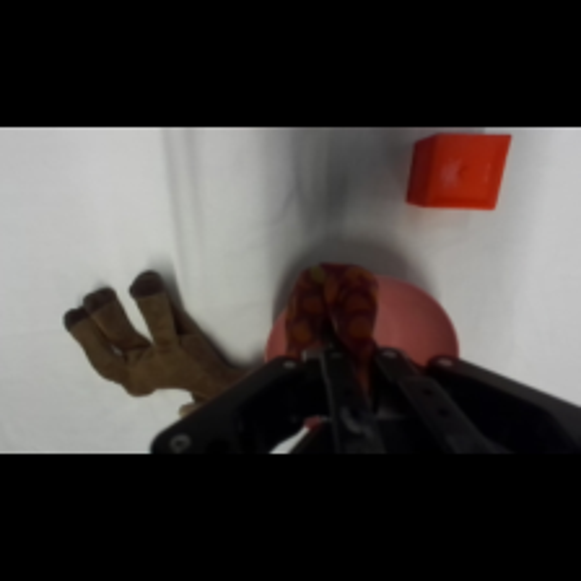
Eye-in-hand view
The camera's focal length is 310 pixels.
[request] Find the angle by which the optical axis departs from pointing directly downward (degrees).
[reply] About 17°
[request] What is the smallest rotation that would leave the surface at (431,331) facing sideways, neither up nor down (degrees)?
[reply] About 29°
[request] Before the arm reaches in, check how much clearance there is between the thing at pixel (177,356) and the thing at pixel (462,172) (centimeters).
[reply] About 23.2 cm
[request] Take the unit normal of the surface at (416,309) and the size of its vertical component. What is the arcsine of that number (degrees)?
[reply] About 32°
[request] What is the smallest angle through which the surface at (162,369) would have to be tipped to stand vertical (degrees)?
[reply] About 83°
